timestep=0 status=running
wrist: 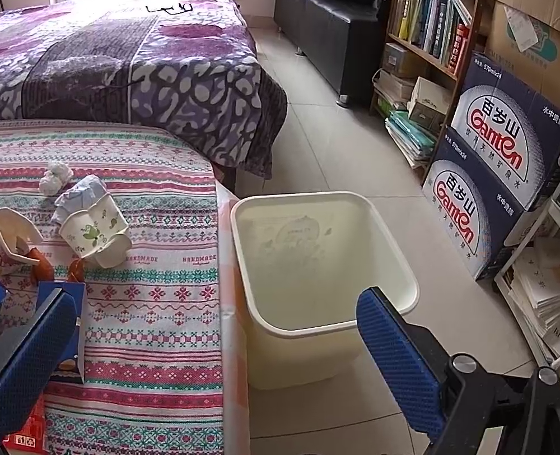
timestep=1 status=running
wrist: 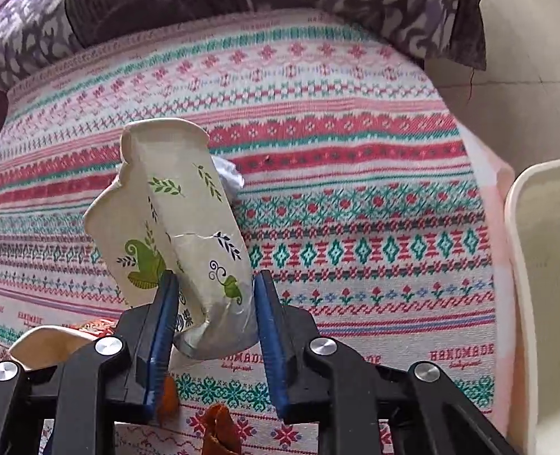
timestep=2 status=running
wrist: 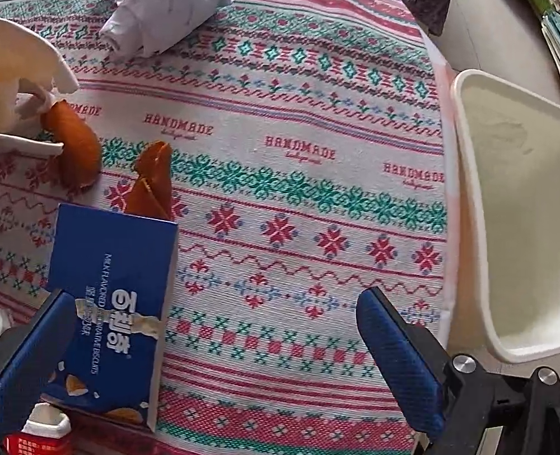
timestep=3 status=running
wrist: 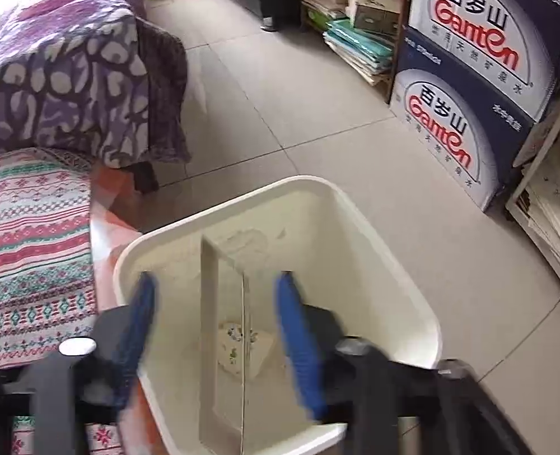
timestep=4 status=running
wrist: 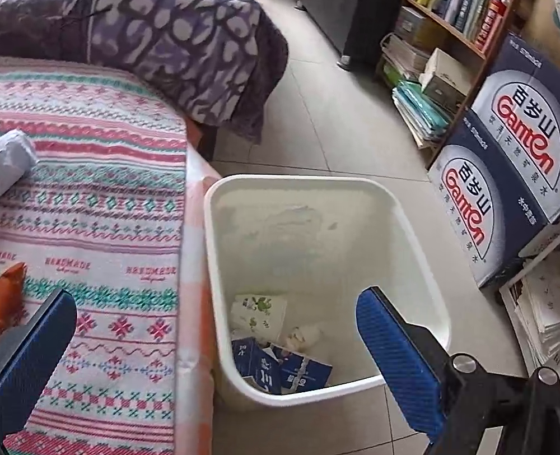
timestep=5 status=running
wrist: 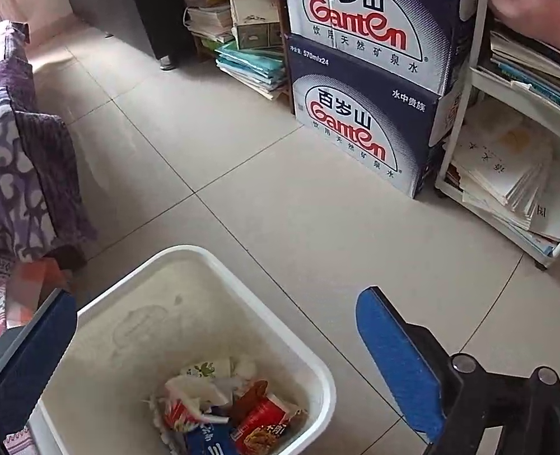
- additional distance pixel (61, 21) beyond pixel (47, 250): 46.9 inches
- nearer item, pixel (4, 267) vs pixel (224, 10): Pixel (4, 267)
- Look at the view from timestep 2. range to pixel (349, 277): 6.8 inches
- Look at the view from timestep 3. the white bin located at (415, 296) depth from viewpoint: 10.4 inches
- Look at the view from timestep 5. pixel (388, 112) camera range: 22.5 inches
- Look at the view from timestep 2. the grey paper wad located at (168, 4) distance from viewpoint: 6.3 inches
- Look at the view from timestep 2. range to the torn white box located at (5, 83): 4.5 inches
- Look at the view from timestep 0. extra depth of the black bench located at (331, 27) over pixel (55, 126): 28.0 inches
